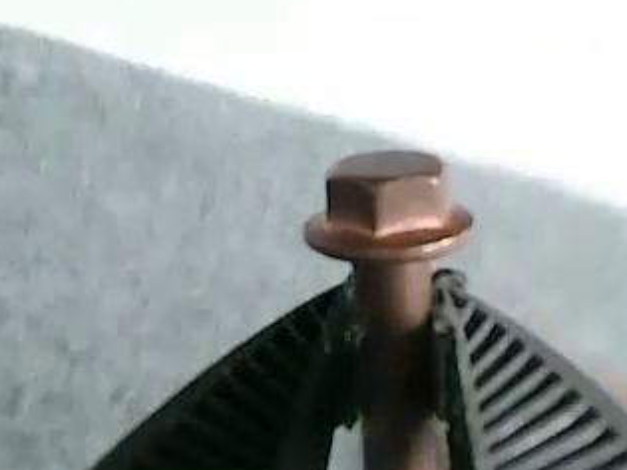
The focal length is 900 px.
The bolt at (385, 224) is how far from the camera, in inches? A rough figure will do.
4
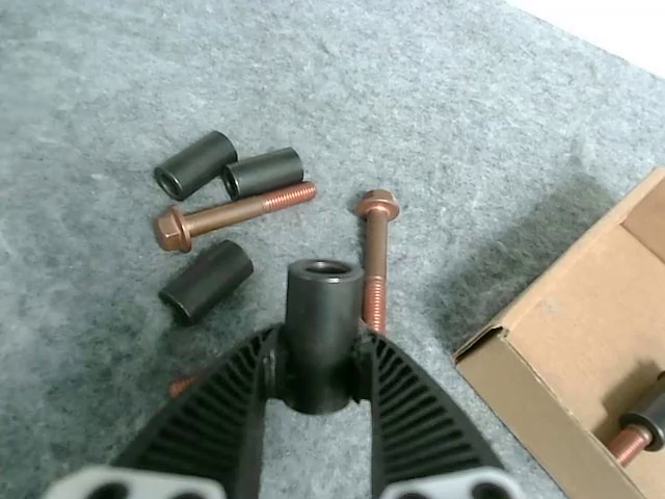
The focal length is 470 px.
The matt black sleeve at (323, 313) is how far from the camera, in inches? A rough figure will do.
4
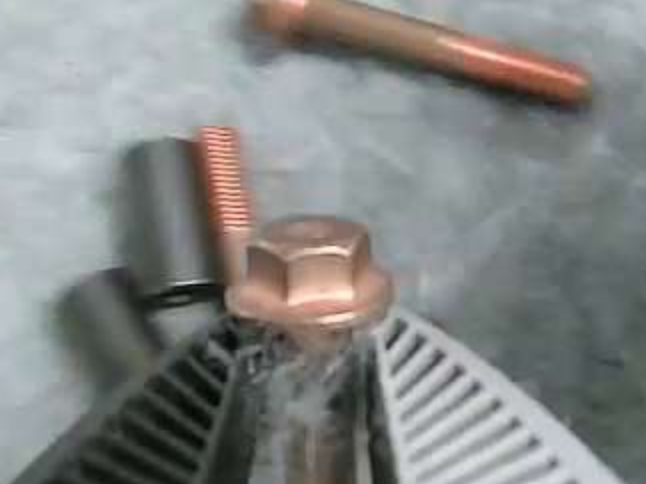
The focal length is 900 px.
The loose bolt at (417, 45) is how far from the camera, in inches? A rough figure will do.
7
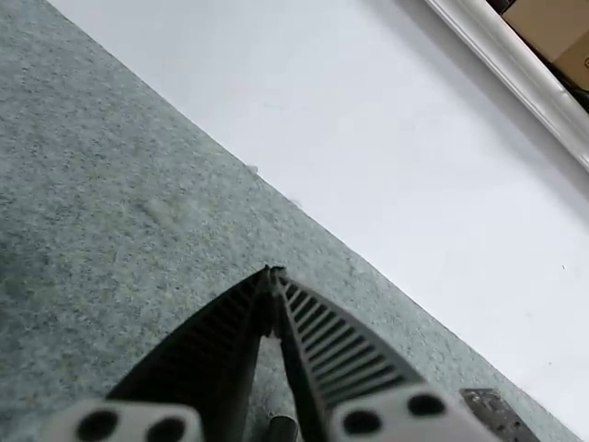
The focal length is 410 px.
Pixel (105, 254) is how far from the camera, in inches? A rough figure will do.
10
